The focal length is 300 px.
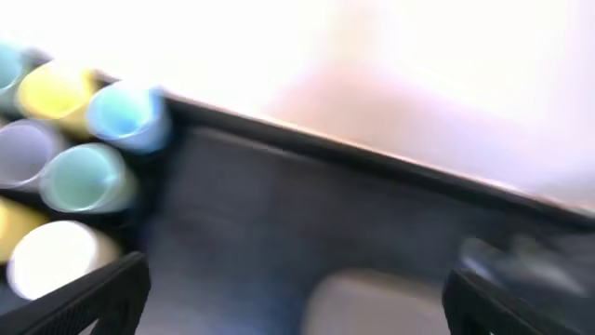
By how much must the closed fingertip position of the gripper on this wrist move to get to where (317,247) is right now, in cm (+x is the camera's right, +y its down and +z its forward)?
(2.5, 7.1, 29.8)

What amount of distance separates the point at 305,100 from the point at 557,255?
1.259ft

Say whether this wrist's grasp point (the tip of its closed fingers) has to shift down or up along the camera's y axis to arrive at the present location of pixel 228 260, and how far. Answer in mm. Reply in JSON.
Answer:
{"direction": "down", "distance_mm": 84}

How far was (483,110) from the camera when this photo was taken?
0.32 meters

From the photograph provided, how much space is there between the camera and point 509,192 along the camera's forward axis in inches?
16.59

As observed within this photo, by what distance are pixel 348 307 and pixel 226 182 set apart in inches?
8.80

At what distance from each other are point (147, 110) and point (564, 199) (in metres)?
0.56

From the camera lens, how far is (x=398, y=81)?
32.1 cm

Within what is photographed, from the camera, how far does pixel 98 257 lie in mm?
277

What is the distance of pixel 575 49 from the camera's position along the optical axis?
252 millimetres

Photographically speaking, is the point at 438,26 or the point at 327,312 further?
the point at 327,312

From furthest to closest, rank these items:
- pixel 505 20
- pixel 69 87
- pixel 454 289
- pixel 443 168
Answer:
pixel 443 168 > pixel 69 87 > pixel 505 20 > pixel 454 289

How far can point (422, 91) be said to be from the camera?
32.3 cm

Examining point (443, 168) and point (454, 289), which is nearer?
point (454, 289)

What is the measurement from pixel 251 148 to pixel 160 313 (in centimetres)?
23.3

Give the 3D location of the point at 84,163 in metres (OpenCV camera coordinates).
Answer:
(-0.232, -0.008, 0.327)

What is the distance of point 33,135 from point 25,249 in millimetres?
122

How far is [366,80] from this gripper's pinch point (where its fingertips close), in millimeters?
278

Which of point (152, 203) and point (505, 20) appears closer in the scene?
point (505, 20)

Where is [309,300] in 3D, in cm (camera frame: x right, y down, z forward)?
(1.4, 16.3, 38.1)

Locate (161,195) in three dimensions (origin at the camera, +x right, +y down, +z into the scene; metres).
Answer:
(-0.177, 0.032, 0.393)

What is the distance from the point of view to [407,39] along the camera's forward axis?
0.28m

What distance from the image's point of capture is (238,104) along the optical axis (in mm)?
414

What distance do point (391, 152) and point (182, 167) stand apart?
28.6 cm

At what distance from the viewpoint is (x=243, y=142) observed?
41.7cm

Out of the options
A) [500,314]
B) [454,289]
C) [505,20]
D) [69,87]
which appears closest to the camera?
[500,314]

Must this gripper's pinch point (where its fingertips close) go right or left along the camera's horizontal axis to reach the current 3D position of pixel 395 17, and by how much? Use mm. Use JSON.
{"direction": "right", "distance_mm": 87}
